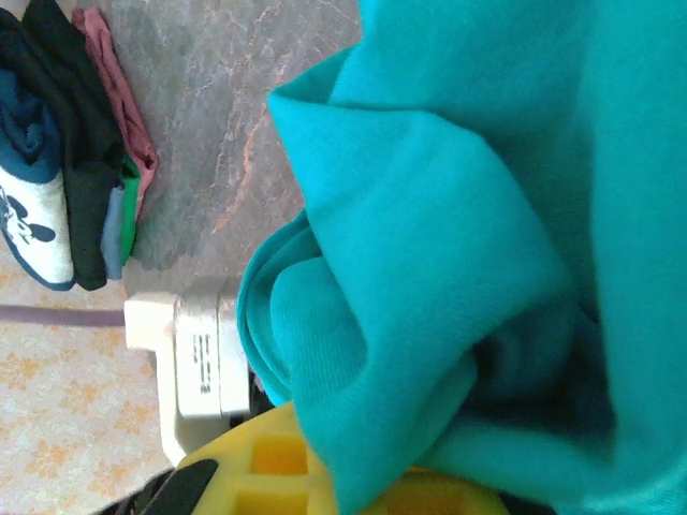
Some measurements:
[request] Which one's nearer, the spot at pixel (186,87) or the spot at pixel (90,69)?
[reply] the spot at pixel (186,87)
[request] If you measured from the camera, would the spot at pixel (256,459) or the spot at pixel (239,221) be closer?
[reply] the spot at pixel (256,459)
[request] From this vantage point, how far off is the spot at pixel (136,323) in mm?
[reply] about 162 millimeters
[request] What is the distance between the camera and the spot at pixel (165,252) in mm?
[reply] about 488 millimeters
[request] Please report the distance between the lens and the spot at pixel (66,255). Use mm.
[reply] about 471 millimeters
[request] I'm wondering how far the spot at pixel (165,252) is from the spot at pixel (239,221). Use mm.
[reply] about 185 millimeters
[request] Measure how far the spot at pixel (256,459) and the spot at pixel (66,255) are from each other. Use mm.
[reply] about 506 millimeters
